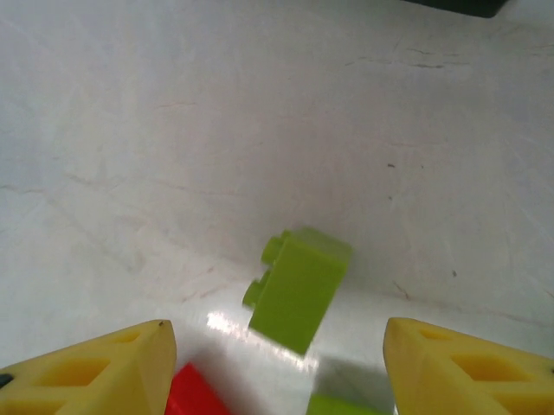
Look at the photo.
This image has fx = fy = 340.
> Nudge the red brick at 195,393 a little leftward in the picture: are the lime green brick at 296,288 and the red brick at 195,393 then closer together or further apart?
Further apart
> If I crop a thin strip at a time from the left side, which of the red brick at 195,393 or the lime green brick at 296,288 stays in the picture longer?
The lime green brick
